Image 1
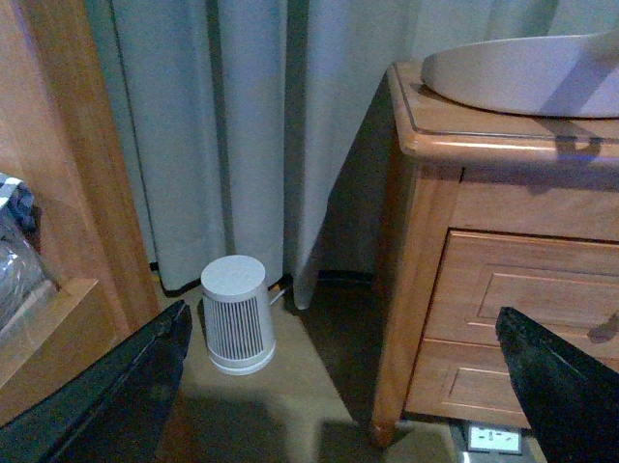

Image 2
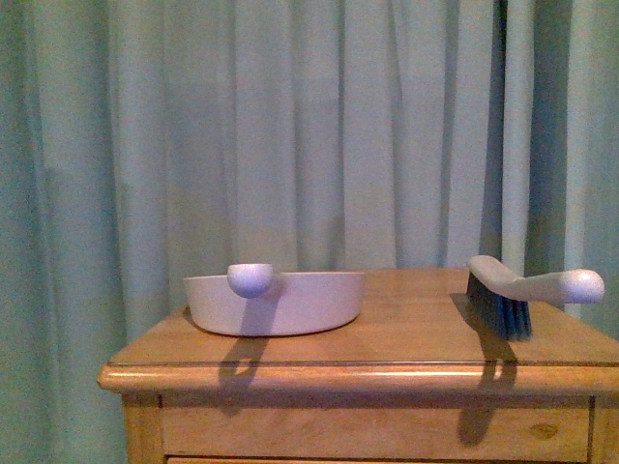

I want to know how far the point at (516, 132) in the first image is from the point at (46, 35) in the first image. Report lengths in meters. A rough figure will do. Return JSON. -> {"result_m": 0.36}
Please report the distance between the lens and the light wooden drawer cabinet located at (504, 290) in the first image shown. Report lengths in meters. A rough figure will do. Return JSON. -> {"result_m": 0.40}
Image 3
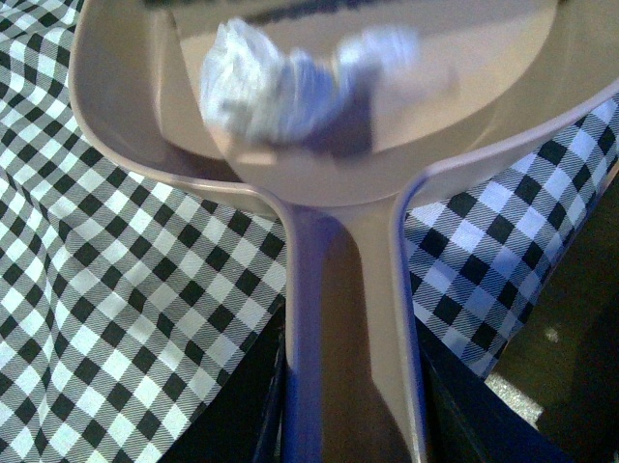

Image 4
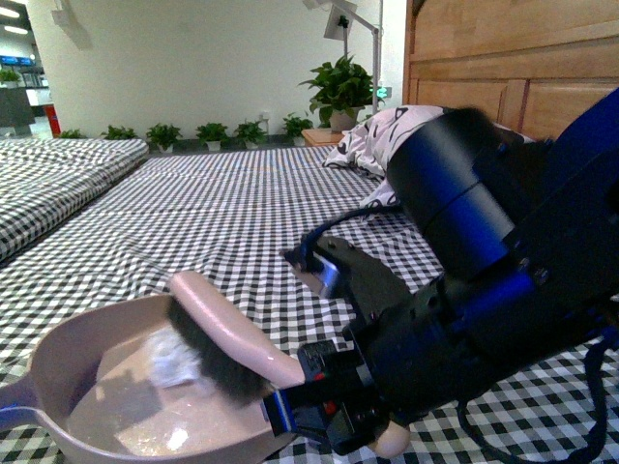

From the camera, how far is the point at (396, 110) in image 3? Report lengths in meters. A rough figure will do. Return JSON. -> {"result_m": 0.18}
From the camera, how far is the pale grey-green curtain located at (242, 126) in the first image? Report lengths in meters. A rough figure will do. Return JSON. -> {"result_m": 0.66}
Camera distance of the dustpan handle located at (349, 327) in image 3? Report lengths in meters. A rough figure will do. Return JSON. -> {"result_m": 0.09}
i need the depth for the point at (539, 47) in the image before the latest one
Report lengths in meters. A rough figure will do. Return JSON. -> {"result_m": 0.16}
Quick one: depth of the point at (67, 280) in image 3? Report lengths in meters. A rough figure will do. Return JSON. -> {"result_m": 0.19}
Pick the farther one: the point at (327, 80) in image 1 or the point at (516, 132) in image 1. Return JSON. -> {"result": "point at (327, 80) in image 1"}
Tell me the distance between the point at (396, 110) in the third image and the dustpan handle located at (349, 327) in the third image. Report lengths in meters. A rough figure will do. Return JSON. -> {"result_m": 0.12}
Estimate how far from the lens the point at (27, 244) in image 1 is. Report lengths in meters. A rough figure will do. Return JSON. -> {"result_m": 0.28}
